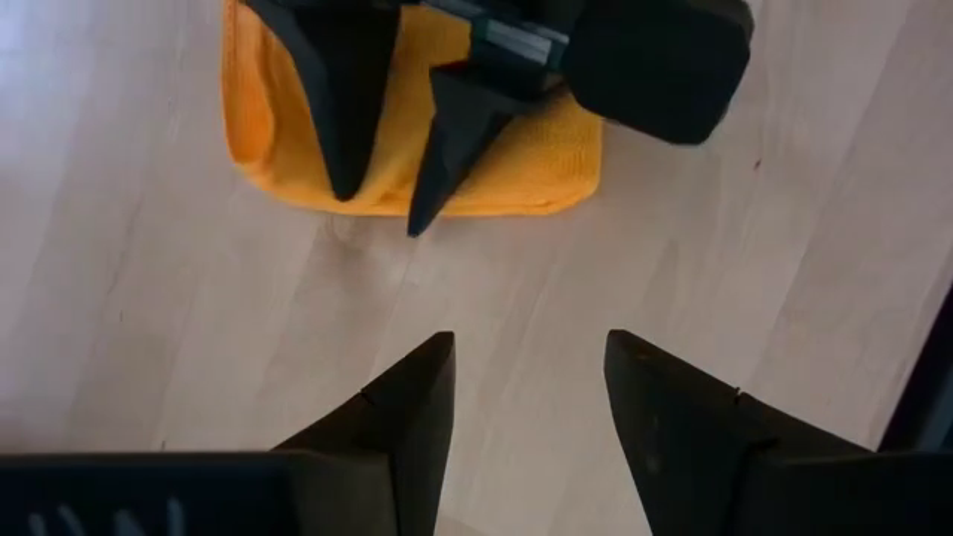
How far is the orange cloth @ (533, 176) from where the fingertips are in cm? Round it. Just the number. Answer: 10
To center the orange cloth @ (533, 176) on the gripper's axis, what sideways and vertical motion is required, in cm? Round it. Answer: right 1; up 3
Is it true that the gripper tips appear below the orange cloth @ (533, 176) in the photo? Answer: yes
